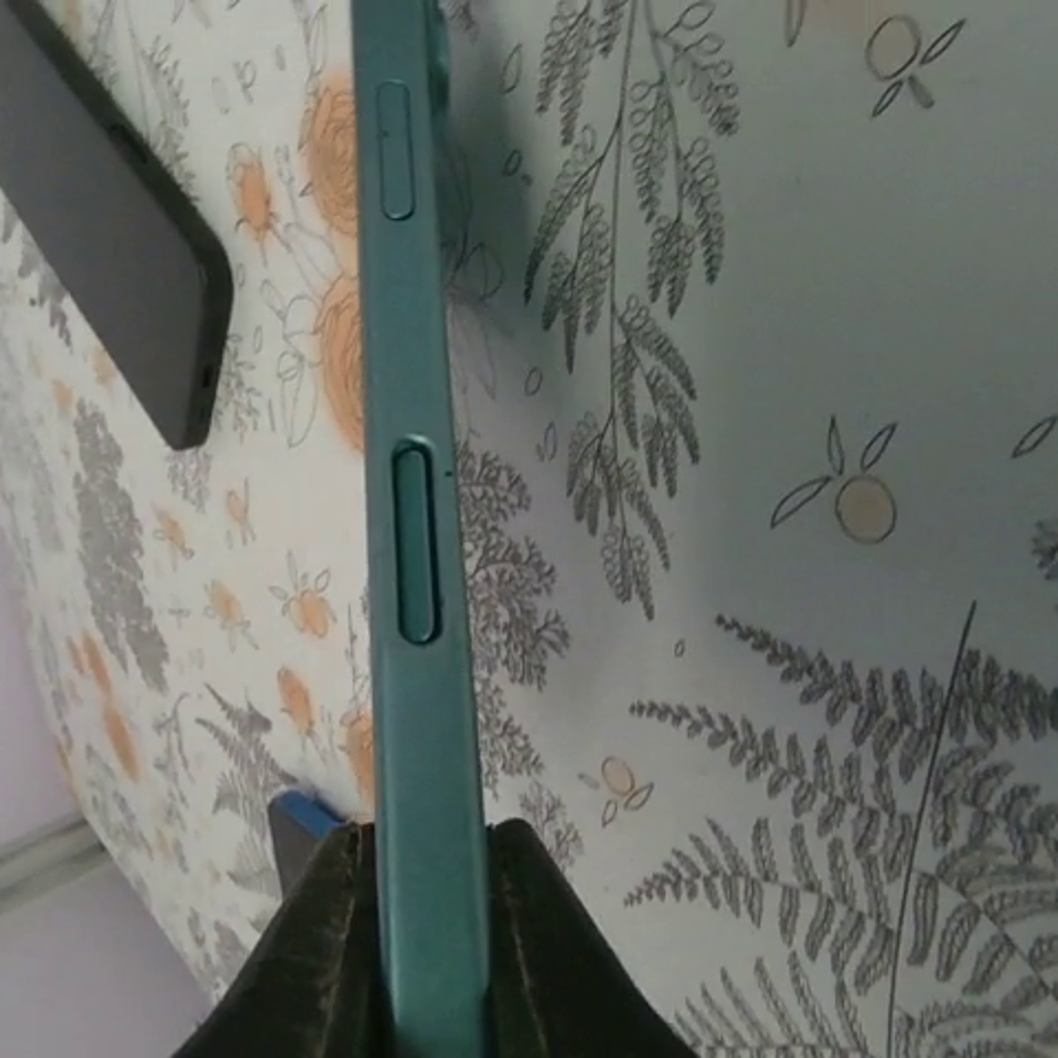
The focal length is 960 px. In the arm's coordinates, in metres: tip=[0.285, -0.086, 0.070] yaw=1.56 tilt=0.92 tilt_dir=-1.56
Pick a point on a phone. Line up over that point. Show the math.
Phone: pixel (430, 816)
Where the gripper would land: (808, 647)
Offset right in the picture ~ 0.013 m (measured parallel to the ground, though from here the point appears left of the landing spot)
Offset up in the picture ~ 0.021 m (measured parallel to the ground, though from here the point appears below the landing spot)
Picture right, in the arm's axes = (cos(yaw), sin(yaw)) = (cos(1.56), sin(1.56)) = (0.011, 1.000)
Picture up, in the arm's axes = (-sin(yaw), cos(yaw)) = (-1.000, 0.011)
Move = offset right * picture right + offset up * picture up = 0.013 * (0.011, 1.000) + 0.021 * (-1.000, 0.011) = (-0.021, 0.013) m
Target = tip + move = (0.285, -0.086) + (-0.021, 0.013) = (0.264, -0.073) m
Length of the move = sqrt((-0.021)**2 + 0.013**2) = 0.025 m
Lined up already (within 0.02 m)? 0.025 >= 0.02, so no
